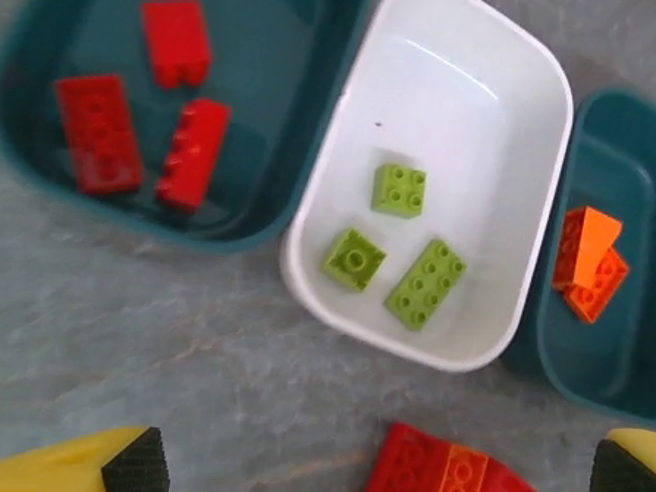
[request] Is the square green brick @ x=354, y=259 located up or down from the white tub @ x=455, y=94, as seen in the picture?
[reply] down
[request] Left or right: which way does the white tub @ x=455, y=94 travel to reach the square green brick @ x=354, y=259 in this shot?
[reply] left
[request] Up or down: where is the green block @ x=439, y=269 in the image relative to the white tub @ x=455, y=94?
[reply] down
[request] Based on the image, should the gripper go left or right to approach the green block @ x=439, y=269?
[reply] right
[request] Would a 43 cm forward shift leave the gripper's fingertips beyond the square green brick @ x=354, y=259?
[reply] yes
